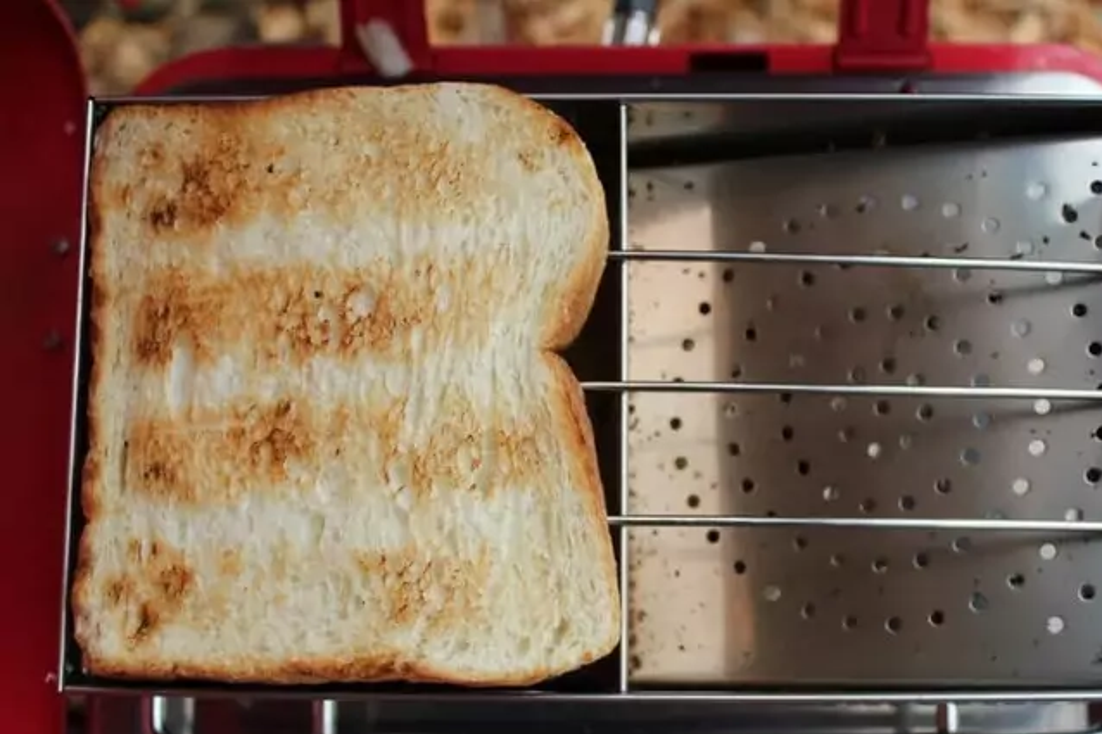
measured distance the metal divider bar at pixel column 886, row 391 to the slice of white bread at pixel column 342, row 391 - 0.12m
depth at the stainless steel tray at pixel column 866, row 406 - 0.50m
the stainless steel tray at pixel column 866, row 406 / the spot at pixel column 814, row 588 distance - 0.04m
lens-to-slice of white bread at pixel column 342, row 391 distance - 0.46m
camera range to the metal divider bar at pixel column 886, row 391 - 0.45m
